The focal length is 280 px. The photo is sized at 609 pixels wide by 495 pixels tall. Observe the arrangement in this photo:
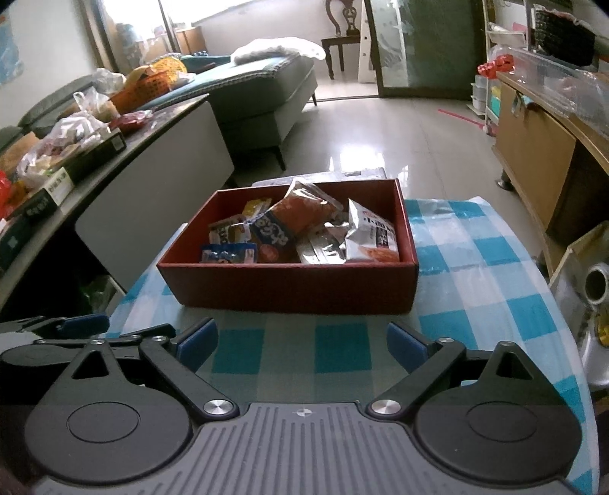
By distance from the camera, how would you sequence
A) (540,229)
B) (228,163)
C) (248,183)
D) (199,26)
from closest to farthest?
(540,229) < (228,163) < (248,183) < (199,26)

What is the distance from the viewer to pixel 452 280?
0.300 metres

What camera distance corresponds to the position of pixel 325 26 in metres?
2.189

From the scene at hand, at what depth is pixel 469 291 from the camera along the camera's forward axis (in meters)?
0.283

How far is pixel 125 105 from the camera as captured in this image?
0.971 m

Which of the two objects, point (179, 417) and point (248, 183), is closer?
point (179, 417)

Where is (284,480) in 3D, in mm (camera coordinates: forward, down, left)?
(36, 37, 3)

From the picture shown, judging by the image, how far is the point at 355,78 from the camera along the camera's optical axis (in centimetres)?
214.8

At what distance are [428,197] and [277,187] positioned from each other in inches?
23.78

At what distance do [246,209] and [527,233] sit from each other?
751mm

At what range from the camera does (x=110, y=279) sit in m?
0.469

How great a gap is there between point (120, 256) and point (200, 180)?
0.354m

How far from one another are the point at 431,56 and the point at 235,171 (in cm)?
144.5

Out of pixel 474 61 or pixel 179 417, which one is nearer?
pixel 179 417

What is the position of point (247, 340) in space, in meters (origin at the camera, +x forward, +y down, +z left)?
(0.294, 0.091, 0.061)

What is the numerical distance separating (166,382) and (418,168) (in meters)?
1.057

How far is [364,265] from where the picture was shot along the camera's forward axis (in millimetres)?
248

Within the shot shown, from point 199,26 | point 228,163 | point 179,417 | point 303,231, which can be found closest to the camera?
point 179,417

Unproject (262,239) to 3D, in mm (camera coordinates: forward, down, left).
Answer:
(358, -21, 52)

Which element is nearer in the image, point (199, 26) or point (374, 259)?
point (374, 259)

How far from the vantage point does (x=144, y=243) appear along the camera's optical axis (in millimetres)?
571

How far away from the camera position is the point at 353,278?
259 millimetres

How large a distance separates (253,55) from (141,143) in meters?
0.855
